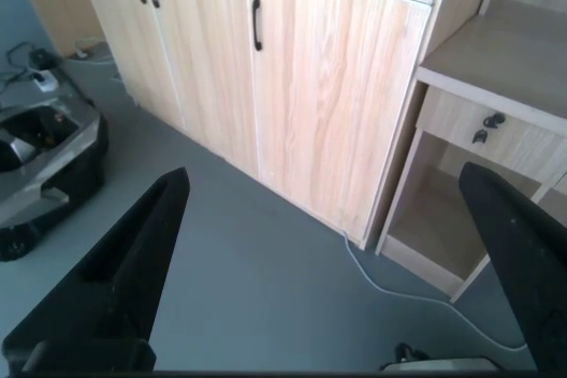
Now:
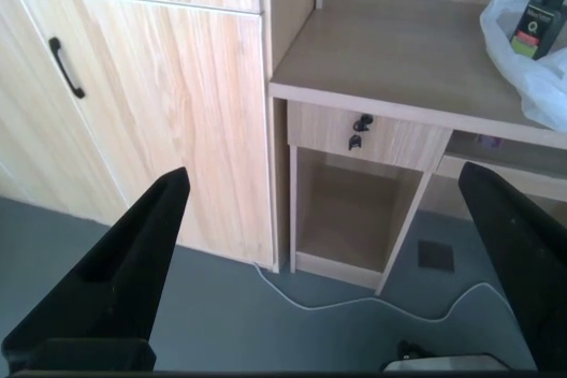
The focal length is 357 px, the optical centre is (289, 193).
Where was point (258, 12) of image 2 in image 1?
[430, 3]
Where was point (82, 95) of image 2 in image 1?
[259, 48]
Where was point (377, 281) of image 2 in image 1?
[455, 288]
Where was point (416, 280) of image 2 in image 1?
[497, 303]
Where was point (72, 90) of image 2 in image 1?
[254, 43]
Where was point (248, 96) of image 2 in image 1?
[396, 74]
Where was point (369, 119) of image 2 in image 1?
[501, 119]
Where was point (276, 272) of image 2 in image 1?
[362, 249]
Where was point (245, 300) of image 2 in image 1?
[327, 262]
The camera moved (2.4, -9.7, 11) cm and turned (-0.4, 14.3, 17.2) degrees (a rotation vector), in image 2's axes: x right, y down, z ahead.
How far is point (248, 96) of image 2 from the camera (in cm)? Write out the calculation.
Same point in image 1: (396, 74)
Lens distortion: small
With the camera's turn undone = (396, 74) rotated by (0.4, -14.3, -17.2) degrees = (267, 62)
Disparity in y = 62 - 96 = -34 px
Pixels from centre = 62 - 193 = -131 px
Depth = (focal length × move down - pixels from centre × move ahead) / disparity = (357 × (-9.7) - (-131) × 11) / (-34) = (-3462.9 - (-1441)) / (-34) = -2021.9 / (-34) = 59.5 cm
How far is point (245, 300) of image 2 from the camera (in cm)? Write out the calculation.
Same point in image 1: (327, 262)
Lens distortion: small
With the camera's turn undone = (327, 262) rotated by (0.4, -14.3, -17.2) degrees = (257, 258)
Disparity in y = 258 - 300 = -42 px
Pixels from centre = 258 - 193 = 65 px
Depth = (focal length × move down - pixels from centre × move ahead) / disparity = (357 × (-9.7) - 65 × 11) / (-42) = (-3462.9 - 715) / (-42) = -4177.9 / (-42) = 99.5 cm
